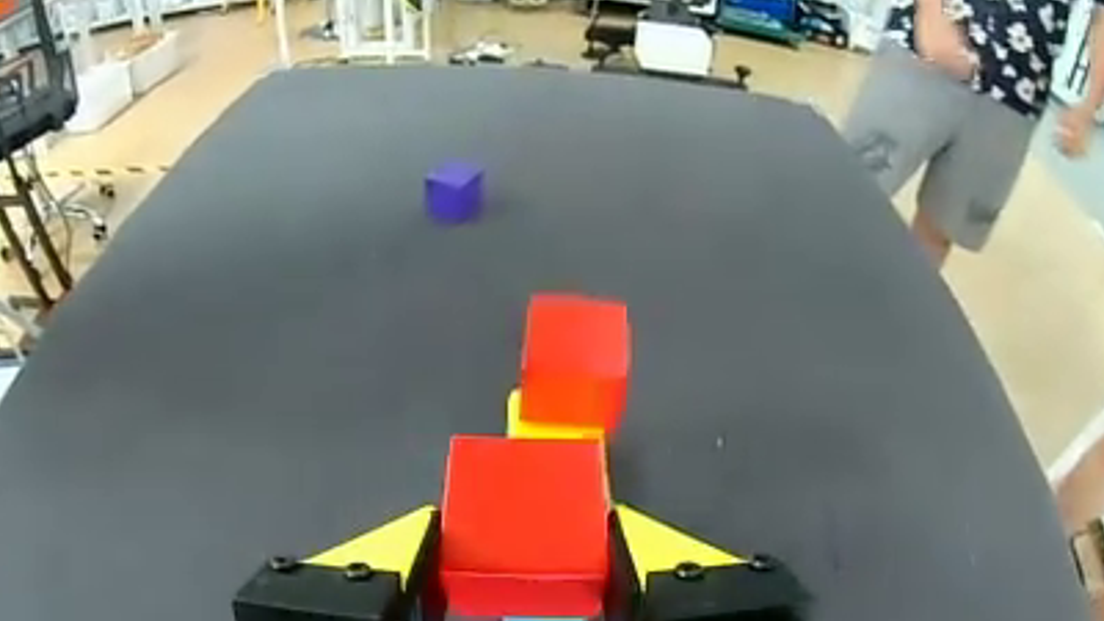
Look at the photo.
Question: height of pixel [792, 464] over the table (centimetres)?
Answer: 0.0

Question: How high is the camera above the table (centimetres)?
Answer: 24.0

